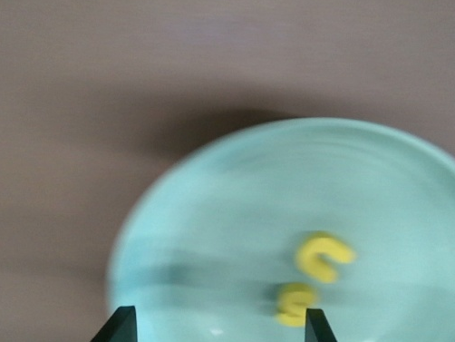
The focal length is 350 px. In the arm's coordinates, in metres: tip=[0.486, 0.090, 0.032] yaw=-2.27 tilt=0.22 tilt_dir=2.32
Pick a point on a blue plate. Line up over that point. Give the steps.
Blue plate: at (207, 245)
Going straight down, the gripper lands at: (228, 280)
Offset right in the image ~ -0.010 m
Offset up in the image ~ 0.023 m
Image right, in the arm's axes = (cos(yaw), sin(yaw)) = (cos(-2.27), sin(-2.27)) = (-0.644, -0.765)
Image up, in the arm's axes = (-sin(yaw), cos(yaw)) = (0.765, -0.644)
Move = offset right * image right + offset up * image up = -0.010 * (-0.644, -0.765) + 0.023 * (0.765, -0.644) = (0.024, -0.007) m
Target = tip + move = (0.486, 0.090) + (0.024, -0.007) = (0.510, 0.083) m
Length of the move = sqrt(0.024**2 + (-0.007)**2) = 0.025 m
Lined up to begin with (within 0.02 m)? 0.025 >= 0.02, so no
